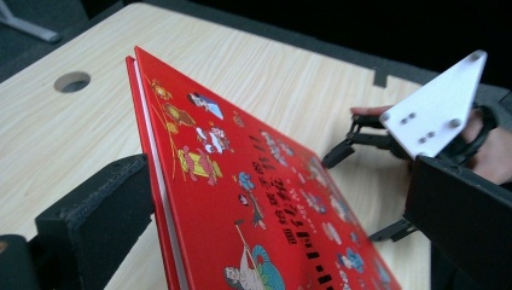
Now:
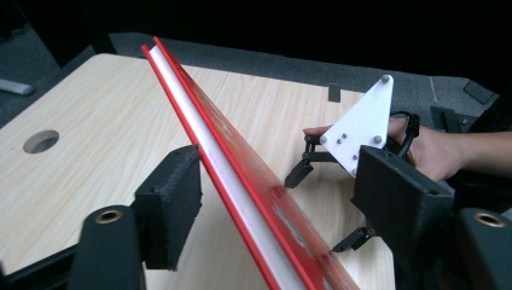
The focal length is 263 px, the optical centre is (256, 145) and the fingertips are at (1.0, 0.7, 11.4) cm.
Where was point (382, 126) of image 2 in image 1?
[462, 109]
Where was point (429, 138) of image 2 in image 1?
[498, 135]
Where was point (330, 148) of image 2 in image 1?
[392, 126]
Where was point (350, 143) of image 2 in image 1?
[419, 124]
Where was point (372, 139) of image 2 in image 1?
[448, 122]
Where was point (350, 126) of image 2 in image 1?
[422, 105]
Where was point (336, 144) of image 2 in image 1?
[400, 123]
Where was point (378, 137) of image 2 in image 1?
[457, 120]
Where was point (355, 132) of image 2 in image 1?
[427, 112]
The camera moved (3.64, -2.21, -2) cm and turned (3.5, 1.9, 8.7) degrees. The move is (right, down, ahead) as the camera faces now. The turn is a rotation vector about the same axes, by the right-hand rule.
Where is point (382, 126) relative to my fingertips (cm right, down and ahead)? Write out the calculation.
Match in image 1: (462, 109)
Lens distortion: small
Corrected for the turn = (462, 109) rotated by (-3.5, -1.9, -8.7) degrees = (440, 97)
Disparity in x = 440 - 382 = 58 px
Pixels from centre = 440 - 256 = 184 px
Depth = (focal length * move right - pixels from centre * move ahead) / disparity = (263 * 3.64 - 184 * (-2)) / 58 = (957.32 - (-368)) / 58 = 1325.32 / 58 = 22.9 cm
Right of the camera = (x - centre x) * depth / focal length = (382 - 256) * 22.9 / 263 = 11.0 cm
Down from the camera = (y - centre y) * depth / focal length = (126 - 145) * 22.9 / 263 = -1.7 cm
Offset = (right, down, depth) - fingertips = (11.0, -1.7, 22.9) - (1.0, 0.7, 11.4) = (10.0, -2.4, 11.5) cm
Between the fingers? no
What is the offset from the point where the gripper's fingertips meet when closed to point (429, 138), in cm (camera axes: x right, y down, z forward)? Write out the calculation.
Match in image 1: (498, 135)
Lens distortion: small
Corrected for the turn = (498, 135) rotated by (-3.5, -1.9, -8.7) degrees = (478, 116)
Disparity in x = 478 - 429 = 49 px
Pixels from centre = 478 - 256 = 222 px
Depth = (focal length * move right - pixels from centre * move ahead) / disparity = (263 * 3.64 - 222 * (-2)) / 49 = (957.32 - (-444)) / 49 = 1401.32 / 49 = 28.6 cm
Right of the camera ≈ 19.0 cm
Down from the camera ≈ -0.7 cm
Offset = (right, down, depth) - fingertips = (19.0, -0.7, 28.6) - (1.0, 0.7, 11.4) = (18.0, -1.4, 17.2) cm
Between the fingers? no
